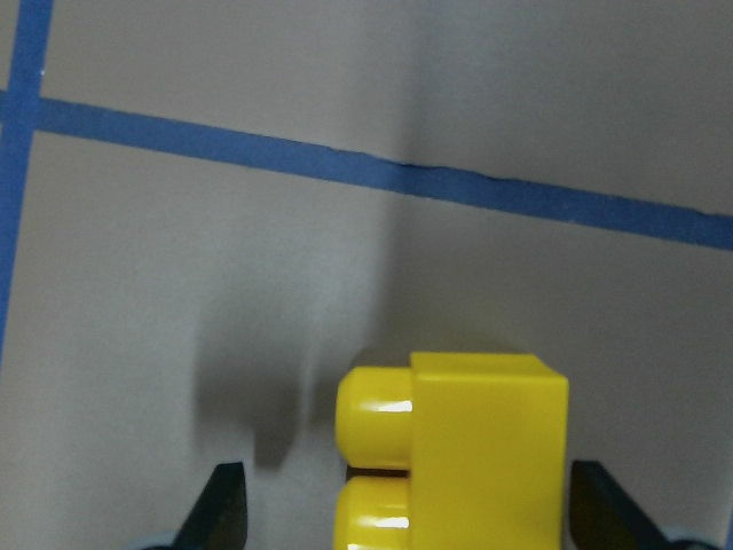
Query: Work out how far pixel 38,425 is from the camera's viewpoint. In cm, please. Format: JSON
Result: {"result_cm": 16.4}
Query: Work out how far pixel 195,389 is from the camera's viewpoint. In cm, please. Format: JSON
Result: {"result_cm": 16.3}
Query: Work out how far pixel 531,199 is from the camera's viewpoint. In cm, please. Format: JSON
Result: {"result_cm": 15.8}
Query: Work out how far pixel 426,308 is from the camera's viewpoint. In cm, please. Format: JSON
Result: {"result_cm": 16.0}
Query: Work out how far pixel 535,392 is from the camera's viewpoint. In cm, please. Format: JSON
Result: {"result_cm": 12.6}
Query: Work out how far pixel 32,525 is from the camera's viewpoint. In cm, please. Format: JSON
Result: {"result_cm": 16.6}
